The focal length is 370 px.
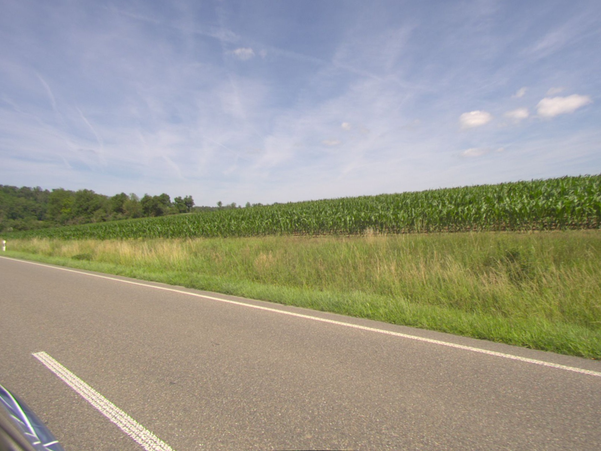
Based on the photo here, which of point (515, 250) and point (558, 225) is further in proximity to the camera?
point (558, 225)

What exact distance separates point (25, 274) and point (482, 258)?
15.7m

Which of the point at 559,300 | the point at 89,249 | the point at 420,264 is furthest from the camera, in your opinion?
the point at 89,249

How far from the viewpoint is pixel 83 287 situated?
10783 mm

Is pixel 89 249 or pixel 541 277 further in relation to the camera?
pixel 89 249

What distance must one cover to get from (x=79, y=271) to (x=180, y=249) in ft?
14.7

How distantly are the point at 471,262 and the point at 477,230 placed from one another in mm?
3301

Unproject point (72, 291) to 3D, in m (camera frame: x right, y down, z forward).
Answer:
(-5.97, 1.68, 10.13)

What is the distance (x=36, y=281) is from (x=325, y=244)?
9.31m

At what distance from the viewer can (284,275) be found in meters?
11.1

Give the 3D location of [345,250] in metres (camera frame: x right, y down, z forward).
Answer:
(1.33, 0.73, 11.03)

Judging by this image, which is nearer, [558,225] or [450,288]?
[450,288]

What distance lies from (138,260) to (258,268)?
7.61 metres

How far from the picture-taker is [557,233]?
8.74 metres

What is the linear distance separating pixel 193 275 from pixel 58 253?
60.4 feet

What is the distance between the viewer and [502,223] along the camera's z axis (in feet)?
40.9

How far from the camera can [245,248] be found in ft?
47.9

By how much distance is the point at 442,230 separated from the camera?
12.6m

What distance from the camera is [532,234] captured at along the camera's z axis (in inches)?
347

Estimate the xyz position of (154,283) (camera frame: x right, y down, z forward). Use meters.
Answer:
(-4.32, 1.68, 11.40)

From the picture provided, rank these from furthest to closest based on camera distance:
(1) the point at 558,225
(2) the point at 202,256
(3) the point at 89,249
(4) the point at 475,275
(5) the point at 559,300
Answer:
1. (3) the point at 89,249
2. (2) the point at 202,256
3. (1) the point at 558,225
4. (4) the point at 475,275
5. (5) the point at 559,300

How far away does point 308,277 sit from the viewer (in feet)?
31.6

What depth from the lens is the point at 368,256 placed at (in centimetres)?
1024
